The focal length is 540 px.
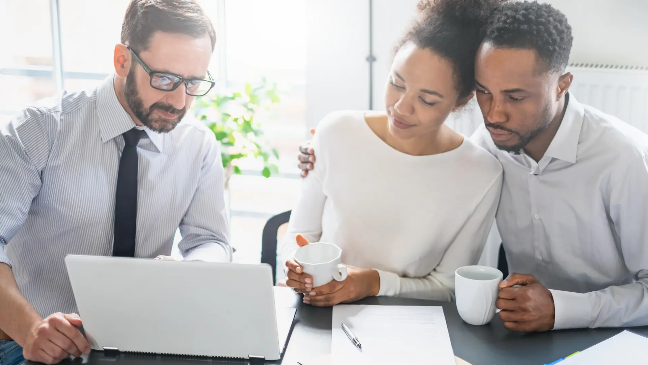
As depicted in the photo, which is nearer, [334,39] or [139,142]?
[139,142]

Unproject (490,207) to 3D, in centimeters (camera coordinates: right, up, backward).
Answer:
(44, -7, -143)

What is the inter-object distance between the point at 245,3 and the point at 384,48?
1114 millimetres

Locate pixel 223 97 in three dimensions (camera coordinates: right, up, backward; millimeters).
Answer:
(-476, 405, -2555)

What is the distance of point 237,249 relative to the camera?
3.25 metres

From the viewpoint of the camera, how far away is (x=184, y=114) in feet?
4.83

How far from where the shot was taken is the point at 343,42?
2.45m

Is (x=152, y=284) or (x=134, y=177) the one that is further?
(x=134, y=177)

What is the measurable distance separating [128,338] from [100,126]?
0.66 metres

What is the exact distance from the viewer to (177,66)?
1.38 meters

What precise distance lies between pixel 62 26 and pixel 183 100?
262 cm

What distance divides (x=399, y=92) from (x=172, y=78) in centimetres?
59

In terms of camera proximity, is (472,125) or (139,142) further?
(472,125)

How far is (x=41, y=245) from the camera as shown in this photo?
1.39m

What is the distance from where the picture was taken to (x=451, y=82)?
1339 millimetres

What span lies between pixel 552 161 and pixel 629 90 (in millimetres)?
990

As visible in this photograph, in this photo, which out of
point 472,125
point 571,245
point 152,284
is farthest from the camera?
point 472,125

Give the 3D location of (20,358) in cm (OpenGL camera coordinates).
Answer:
(-74, -43, -130)

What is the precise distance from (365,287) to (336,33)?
60.8 inches

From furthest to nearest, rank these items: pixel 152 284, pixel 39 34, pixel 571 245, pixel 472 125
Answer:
1. pixel 39 34
2. pixel 472 125
3. pixel 571 245
4. pixel 152 284

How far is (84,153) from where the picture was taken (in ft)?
4.54

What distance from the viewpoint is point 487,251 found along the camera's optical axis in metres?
2.36

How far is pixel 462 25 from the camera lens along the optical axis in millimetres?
1324
